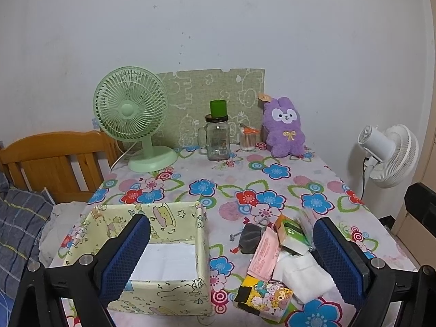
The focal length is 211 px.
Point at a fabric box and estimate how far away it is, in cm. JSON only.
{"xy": [159, 256], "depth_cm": 32.1}
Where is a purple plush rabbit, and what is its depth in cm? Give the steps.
Pixel: (284, 132)
Endpoints: (265, 131), (300, 125)
Apparent size = √((300 − 265)² + (131 − 125)²) = 36 px
Real size ≈ 12.5 cm
Depth = focal length × real size / apparent size = 211 × 12.5 / 36 = 73.3 cm
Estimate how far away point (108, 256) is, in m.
0.070
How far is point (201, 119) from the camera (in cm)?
76.6
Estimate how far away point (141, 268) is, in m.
0.296
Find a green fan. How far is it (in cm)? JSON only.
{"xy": [131, 111], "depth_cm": 49.2}
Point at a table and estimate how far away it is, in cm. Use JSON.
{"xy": [296, 182], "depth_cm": 54.7}
